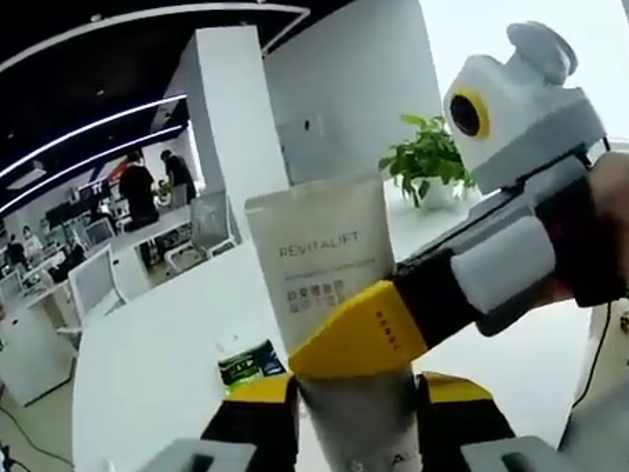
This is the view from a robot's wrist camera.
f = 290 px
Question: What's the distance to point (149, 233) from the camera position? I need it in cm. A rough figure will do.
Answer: 230 centimetres.

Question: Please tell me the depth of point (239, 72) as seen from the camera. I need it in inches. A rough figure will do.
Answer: 104 inches from the camera.

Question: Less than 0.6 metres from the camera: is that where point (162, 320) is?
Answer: no

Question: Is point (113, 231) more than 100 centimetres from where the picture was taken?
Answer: yes

